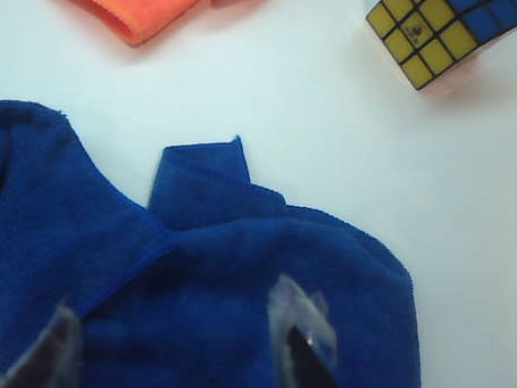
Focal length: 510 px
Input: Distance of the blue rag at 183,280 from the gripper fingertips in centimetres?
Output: 13.1 cm
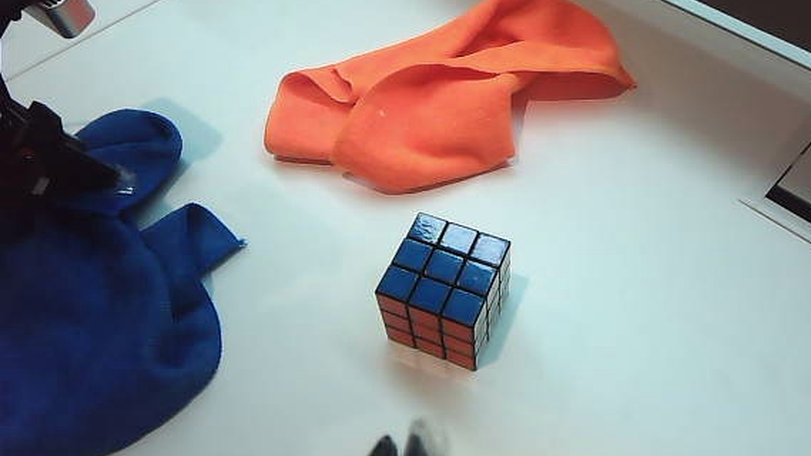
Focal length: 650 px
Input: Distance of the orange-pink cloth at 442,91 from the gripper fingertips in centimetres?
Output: 39.7 cm
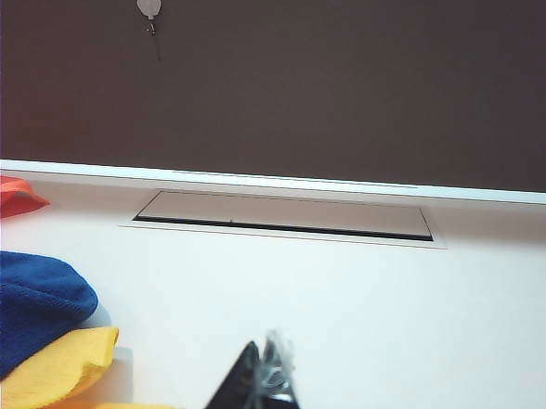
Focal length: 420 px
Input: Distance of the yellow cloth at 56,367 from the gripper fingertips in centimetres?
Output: 24.1 cm
